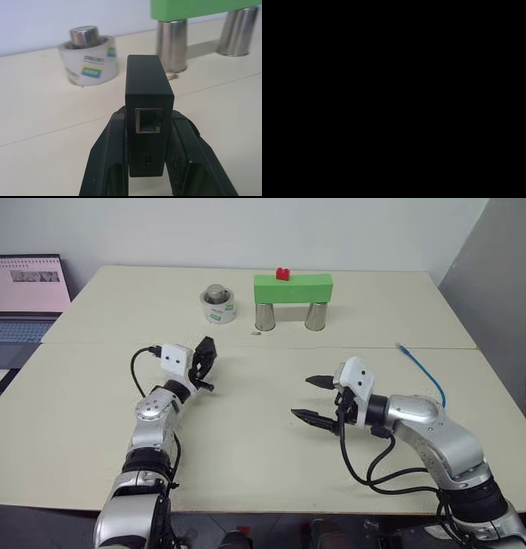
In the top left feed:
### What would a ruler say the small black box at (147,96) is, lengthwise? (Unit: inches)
~2.8 in

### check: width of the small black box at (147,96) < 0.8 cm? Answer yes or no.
no

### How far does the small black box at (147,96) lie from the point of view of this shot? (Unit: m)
~0.066 m

